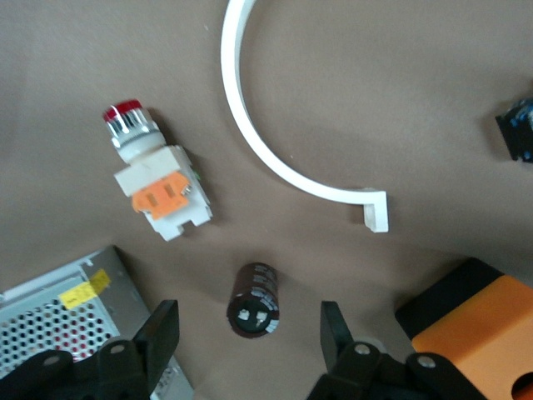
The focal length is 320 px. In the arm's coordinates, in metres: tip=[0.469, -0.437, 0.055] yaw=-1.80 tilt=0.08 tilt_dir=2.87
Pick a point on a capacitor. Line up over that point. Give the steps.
Capacitor: pixel (254, 300)
Spot straight below the gripper: (250, 311)
Gap right in the picture ≈ 0.003 m
Gap up in the picture ≈ 0.006 m
Picture right, in the arm's axes = (cos(yaw), sin(yaw)) = (cos(-1.80), sin(-1.80)) = (-0.227, -0.974)
Picture up, in the arm's axes = (-sin(yaw), cos(yaw)) = (0.974, -0.227)
Move = gap right · picture right + gap up · picture up = 0.003 · (-0.227, -0.974) + 0.006 · (0.974, -0.227) = (0.005, -0.004) m
New position = tip + move = (0.469, -0.437) + (0.005, -0.004) = (0.474, -0.441) m
Length of the move = √(0.005² + (-0.004)²) = 0.006 m
Already lined up (within 0.02 m)? 0.006 < 0.02, so yes
